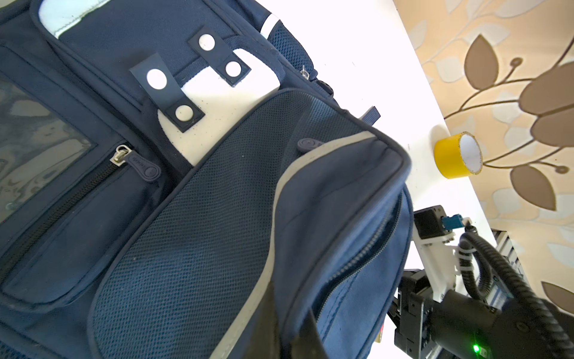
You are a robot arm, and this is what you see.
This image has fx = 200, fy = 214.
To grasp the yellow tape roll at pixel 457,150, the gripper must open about 9.7 centimetres.
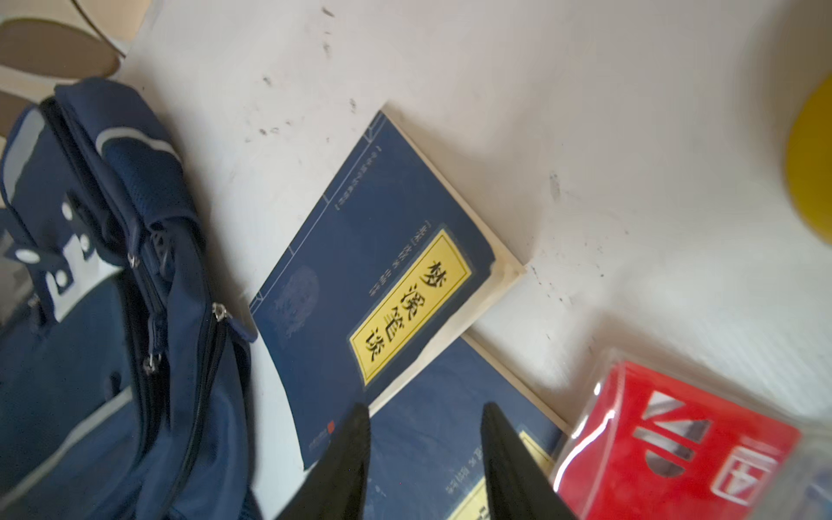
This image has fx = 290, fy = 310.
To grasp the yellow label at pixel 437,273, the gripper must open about 2.9 centimetres.
